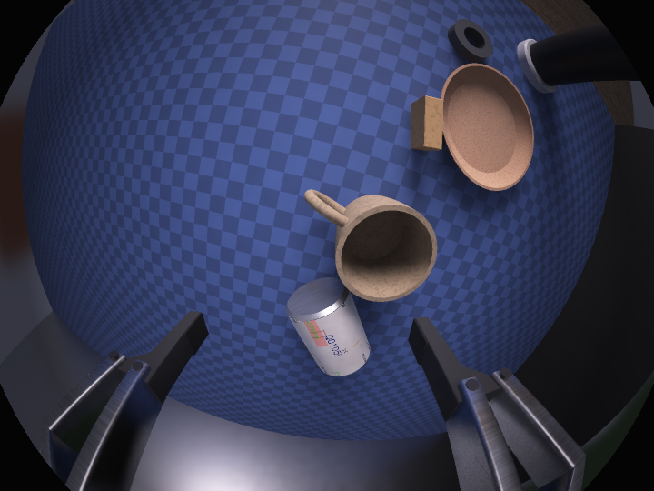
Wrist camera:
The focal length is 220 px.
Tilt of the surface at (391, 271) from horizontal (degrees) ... 87
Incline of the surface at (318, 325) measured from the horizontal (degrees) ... 0
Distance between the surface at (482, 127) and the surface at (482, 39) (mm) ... 126
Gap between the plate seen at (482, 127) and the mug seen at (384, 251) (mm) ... 78
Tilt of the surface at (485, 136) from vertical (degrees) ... 90
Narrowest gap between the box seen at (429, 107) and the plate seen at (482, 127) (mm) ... 5
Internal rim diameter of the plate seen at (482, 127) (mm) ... 151
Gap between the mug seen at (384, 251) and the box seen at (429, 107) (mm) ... 59
